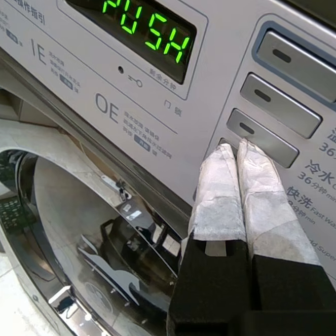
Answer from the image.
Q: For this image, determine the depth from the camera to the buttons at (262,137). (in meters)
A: 0.121 m.
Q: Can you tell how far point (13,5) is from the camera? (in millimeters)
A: 178 mm.
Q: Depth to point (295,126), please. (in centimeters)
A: 11.0 cm.
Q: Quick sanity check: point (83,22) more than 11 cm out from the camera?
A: Yep.
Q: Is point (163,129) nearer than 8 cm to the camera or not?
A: Nope.
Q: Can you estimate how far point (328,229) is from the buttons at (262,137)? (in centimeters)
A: 4.7 cm.
